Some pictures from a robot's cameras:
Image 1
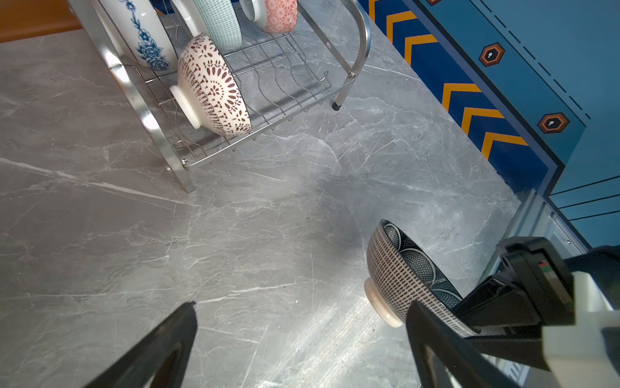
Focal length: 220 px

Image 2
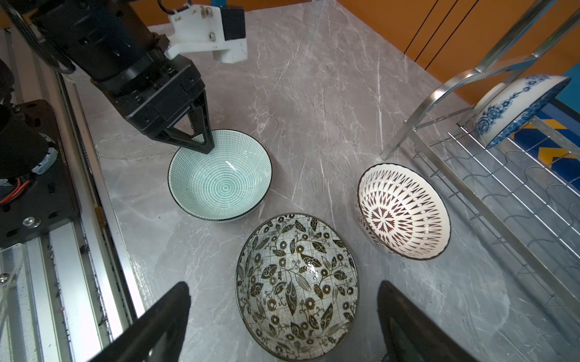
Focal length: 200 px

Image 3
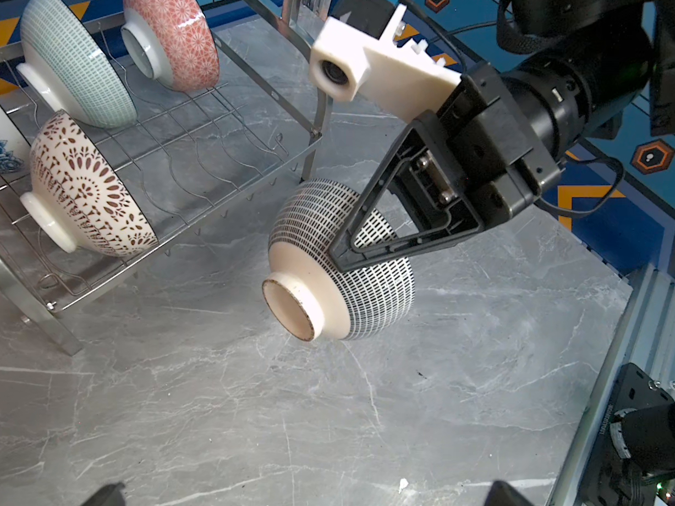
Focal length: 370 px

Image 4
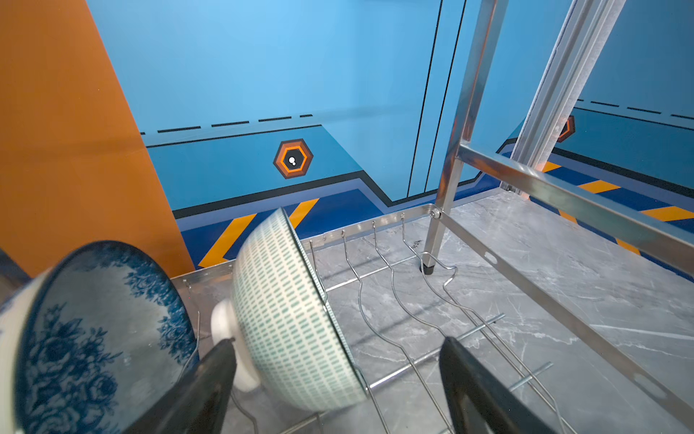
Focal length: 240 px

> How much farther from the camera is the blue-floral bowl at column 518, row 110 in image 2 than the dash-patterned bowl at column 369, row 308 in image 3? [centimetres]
6.1 centimeters.
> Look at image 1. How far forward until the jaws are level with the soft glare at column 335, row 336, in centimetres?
About 12.2 centimeters.
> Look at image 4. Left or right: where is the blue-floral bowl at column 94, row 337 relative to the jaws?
Left.
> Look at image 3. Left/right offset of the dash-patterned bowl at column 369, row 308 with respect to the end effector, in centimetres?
3.7 centimeters to the right.
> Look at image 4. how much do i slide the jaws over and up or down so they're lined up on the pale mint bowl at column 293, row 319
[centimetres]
2.0 centimeters to the left, 0.5 centimeters up.
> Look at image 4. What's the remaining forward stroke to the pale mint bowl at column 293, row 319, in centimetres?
About 0.9 centimeters.
